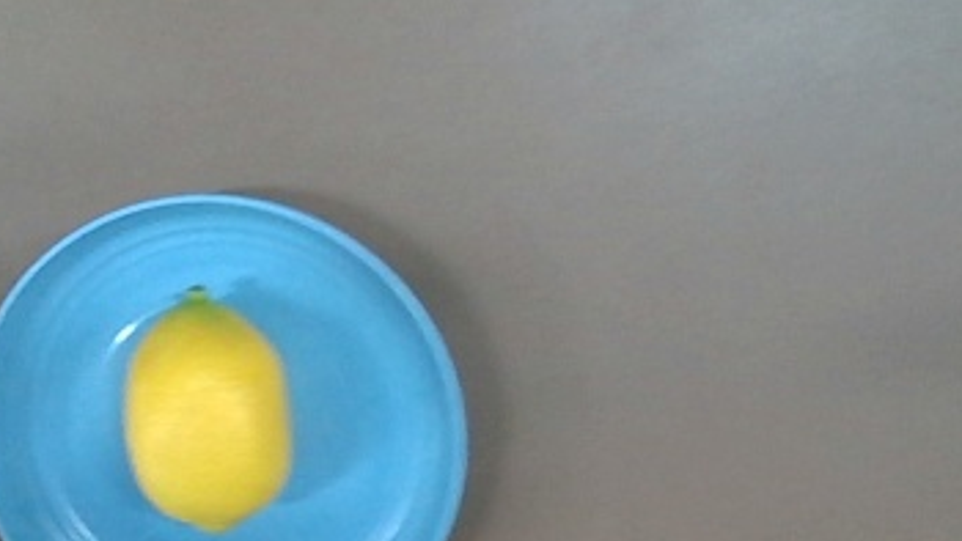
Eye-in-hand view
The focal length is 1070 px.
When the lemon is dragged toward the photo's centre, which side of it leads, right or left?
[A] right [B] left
A
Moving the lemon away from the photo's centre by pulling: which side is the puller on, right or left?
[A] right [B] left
B
